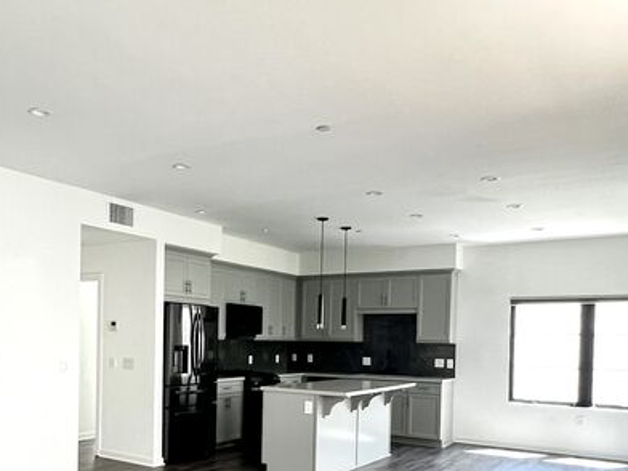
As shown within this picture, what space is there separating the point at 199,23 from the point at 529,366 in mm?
7453

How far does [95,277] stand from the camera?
711 cm

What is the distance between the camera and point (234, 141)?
4557 millimetres

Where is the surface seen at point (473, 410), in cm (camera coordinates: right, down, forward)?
(218, 254, 909)

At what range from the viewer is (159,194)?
6.11m

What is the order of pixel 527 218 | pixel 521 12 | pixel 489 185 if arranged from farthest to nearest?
pixel 527 218 → pixel 489 185 → pixel 521 12

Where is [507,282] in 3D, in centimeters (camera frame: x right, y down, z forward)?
(252, 75, 919)

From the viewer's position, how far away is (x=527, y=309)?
910 cm

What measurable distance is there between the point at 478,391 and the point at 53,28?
305 inches

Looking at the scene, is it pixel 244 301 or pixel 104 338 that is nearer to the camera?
pixel 104 338

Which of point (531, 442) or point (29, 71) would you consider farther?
point (531, 442)

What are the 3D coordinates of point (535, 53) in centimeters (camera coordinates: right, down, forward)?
(99, -79, 340)

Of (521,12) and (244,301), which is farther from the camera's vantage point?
(244,301)

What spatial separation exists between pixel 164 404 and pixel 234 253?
252 centimetres

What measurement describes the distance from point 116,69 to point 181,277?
4.08 m

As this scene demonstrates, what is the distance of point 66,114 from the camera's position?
389 centimetres

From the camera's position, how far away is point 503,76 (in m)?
3.64

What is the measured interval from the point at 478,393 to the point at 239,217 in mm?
4357

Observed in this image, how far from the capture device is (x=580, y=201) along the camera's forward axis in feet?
21.8

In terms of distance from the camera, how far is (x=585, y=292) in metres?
8.72

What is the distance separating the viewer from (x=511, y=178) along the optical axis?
5751 mm

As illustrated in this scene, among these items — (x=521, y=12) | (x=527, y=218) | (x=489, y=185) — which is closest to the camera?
(x=521, y=12)

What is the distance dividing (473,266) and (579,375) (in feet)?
6.47
